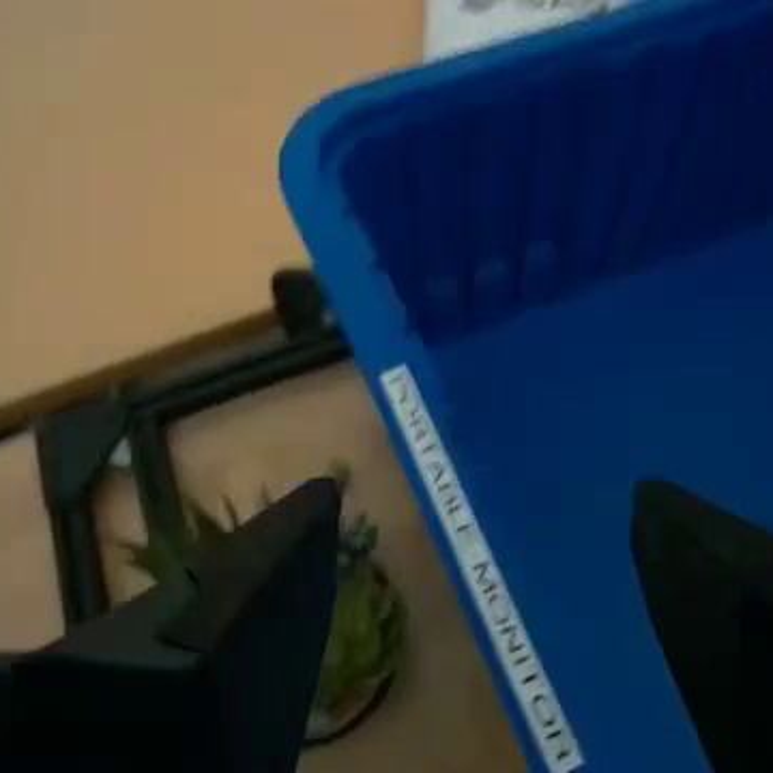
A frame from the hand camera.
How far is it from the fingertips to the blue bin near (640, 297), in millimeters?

418 mm in a straight line.

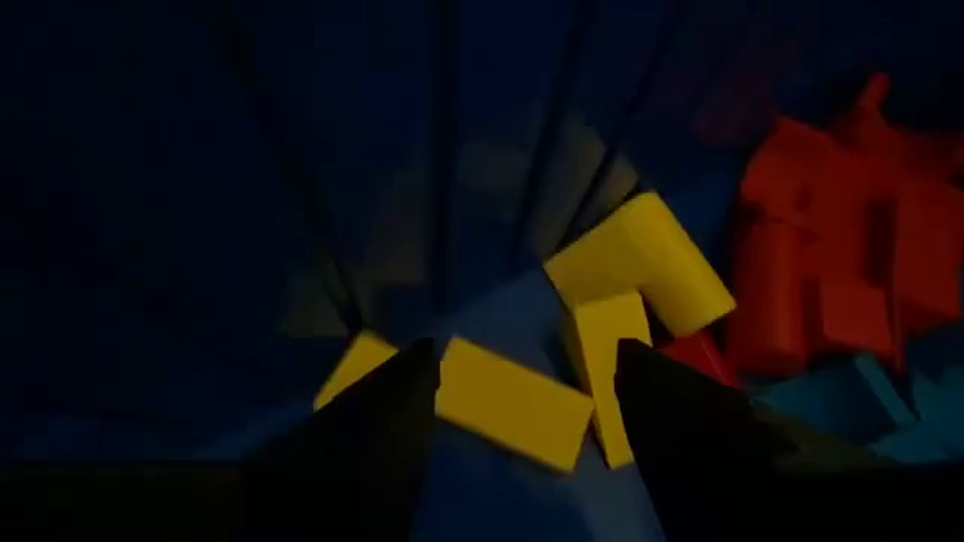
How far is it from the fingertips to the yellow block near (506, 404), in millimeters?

79 mm in a straight line.

